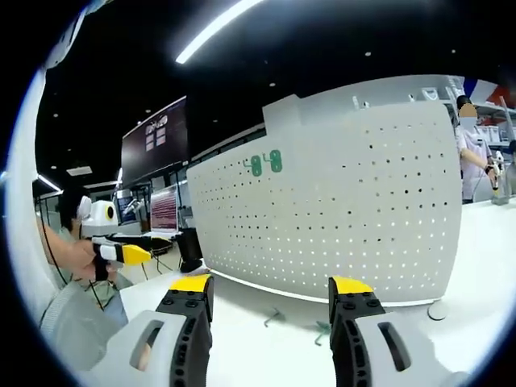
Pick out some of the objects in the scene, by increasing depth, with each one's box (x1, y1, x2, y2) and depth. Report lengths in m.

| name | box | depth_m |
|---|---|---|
| white pegboard | [188, 102, 461, 302] | 0.239 |
| green plastic hook | [263, 150, 282, 173] | 0.334 |
| green plastic hook | [243, 156, 262, 177] | 0.365 |
| large black screen | [121, 97, 189, 186] | 0.688 |

